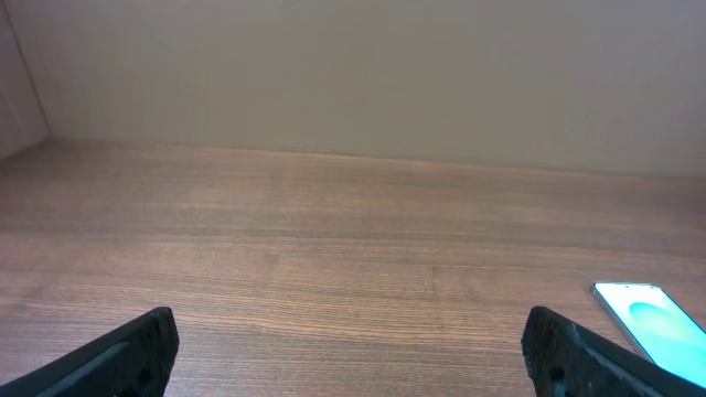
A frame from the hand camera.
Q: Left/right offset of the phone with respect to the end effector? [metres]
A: right: 0.273
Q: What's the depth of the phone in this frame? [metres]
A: 0.309
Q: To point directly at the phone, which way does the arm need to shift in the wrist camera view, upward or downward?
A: down
